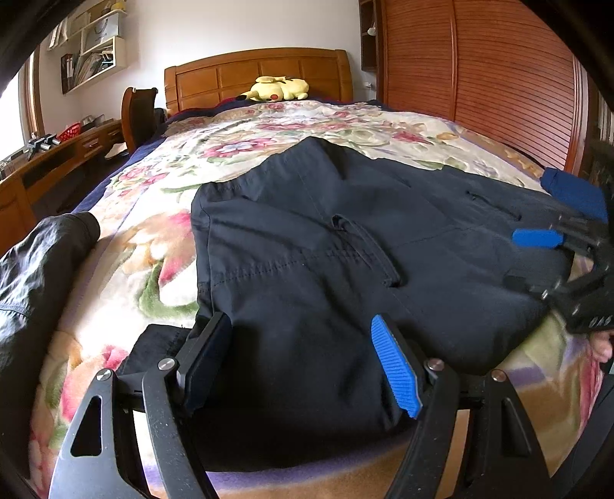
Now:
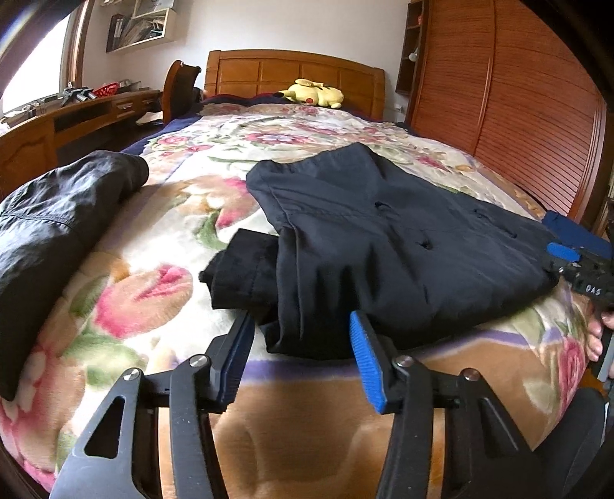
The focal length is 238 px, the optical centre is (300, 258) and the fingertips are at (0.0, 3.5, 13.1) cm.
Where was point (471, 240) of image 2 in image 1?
[466, 243]
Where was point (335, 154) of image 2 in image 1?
[284, 159]
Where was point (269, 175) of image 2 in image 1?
[208, 206]
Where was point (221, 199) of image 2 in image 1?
[164, 245]
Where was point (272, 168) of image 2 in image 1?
[211, 195]
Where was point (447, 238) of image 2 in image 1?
[431, 254]
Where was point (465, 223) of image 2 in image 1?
[456, 216]
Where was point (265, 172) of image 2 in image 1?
[204, 201]
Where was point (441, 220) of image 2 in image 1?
[422, 223]
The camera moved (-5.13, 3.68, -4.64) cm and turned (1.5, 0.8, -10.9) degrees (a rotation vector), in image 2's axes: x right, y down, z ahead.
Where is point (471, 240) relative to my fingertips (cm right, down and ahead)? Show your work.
Match in image 1: (466, 243)
Lens distortion: too large to triangulate
Estimated depth ~ 19.9 cm
Right of the camera ~ 17.6 cm
Down from the camera ~ -1.8 cm
From the fingertips = (right, down, depth) - fingertips = (17.6, -1.8, 19.9) - (0.0, 3.5, 13.1) = (17.6, -5.3, 6.8) cm
Between the fingers? no
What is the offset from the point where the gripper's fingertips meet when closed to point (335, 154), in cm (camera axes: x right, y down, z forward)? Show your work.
Match in image 1: (284, 159)
Lens distortion: too large to triangulate
Estimated depth ~ 30.4 cm
Right of the camera ~ 4.8 cm
Down from the camera ~ -14.3 cm
From the fingertips = (right, down, depth) - fingertips = (4.8, -14.3, 30.4) - (0.0, 3.5, 13.1) = (4.8, -17.8, 17.3) cm
Between the fingers? no
